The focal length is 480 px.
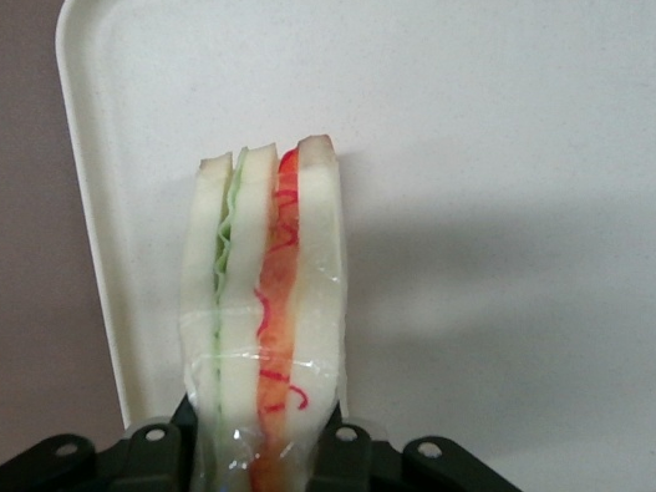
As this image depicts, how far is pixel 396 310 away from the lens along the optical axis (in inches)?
8.20

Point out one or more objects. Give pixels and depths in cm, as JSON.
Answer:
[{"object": "sandwich", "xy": [265, 334], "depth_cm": 12.6}, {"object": "tray", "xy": [499, 122], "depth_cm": 19.7}]

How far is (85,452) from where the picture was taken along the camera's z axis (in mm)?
107

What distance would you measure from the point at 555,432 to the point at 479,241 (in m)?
0.10

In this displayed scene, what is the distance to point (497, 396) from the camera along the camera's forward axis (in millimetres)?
217

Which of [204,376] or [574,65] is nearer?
[204,376]

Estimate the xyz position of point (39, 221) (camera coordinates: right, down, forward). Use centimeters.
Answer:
(-12.3, -1.1, 19.9)

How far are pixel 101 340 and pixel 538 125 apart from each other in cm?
20.6

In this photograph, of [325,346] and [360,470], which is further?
[325,346]

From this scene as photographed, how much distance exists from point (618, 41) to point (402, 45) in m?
0.09

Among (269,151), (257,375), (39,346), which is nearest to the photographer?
(257,375)

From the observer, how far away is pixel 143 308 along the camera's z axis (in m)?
0.20

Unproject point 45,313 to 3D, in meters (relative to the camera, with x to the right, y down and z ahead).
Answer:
(-0.125, 0.030, 0.206)

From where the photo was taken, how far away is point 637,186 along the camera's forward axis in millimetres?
204

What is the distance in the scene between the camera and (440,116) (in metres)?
0.20

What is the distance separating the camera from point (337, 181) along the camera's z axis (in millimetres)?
145

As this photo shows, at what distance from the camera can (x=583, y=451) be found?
22.3cm

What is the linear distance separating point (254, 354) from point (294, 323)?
1.3 cm
